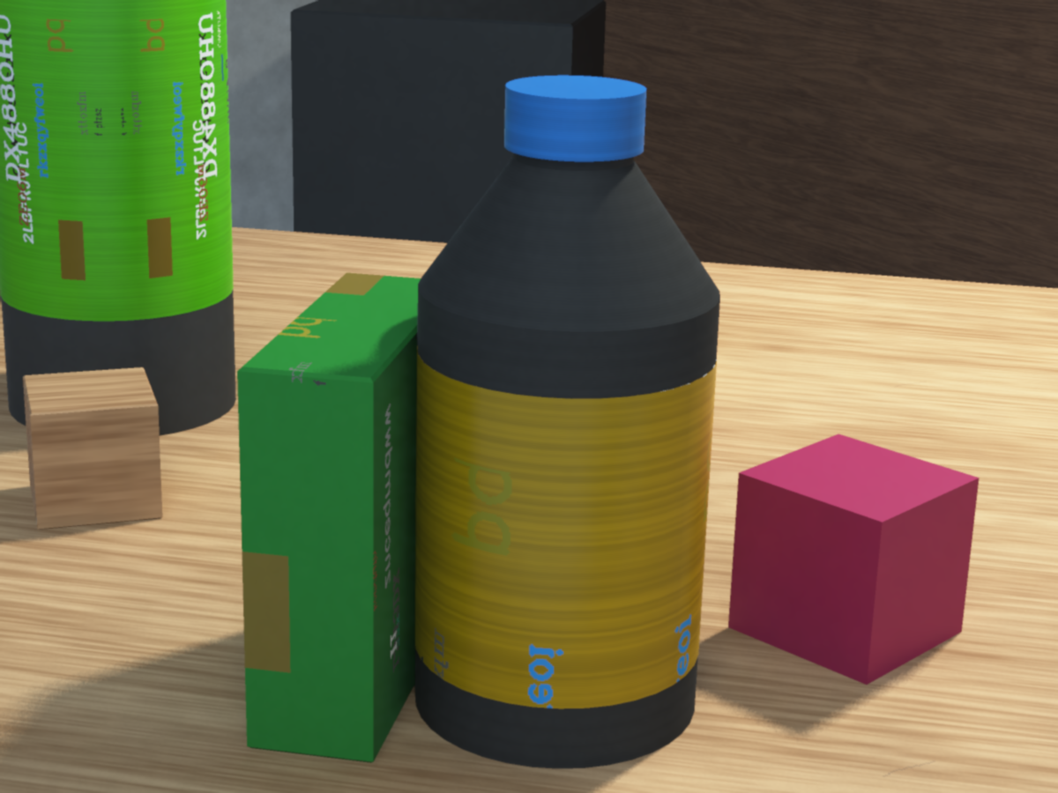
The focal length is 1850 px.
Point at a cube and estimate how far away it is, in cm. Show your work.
Location: (93, 448)
Opposite edges: (88, 371), (99, 524)
Size in pixels = √((99 - 88)² + (524 - 371)²) = 153 px
Real size ≈ 4.7 cm
Depth = focal length · real size / size in pixels = 1850 · 4.7 / 153 = 56.8 cm
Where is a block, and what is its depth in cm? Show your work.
Location: (852, 555)
Opposite edges: (733, 545), (967, 572)
Size in pixels = √((967 - 733)² + (572 - 545)²) = 236 px
Real size ≈ 6.0 cm
Depth = focal length · real size / size in pixels = 1850 · 6.0 / 236 = 47.0 cm
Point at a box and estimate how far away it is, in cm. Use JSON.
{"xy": [331, 522], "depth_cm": 39.1}
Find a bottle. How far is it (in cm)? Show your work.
Location: (563, 447)
Opposite edges: (560, 768), (572, 76)
Size in pixels = √((572 - 560)² + (768 - 76)²) = 692 px
Real size ≈ 15.2 cm
Depth = focal length · real size / size in pixels = 1850 · 15.2 / 692 = 40.6 cm
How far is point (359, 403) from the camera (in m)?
0.381
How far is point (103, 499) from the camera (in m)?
0.528
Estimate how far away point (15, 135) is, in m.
0.572
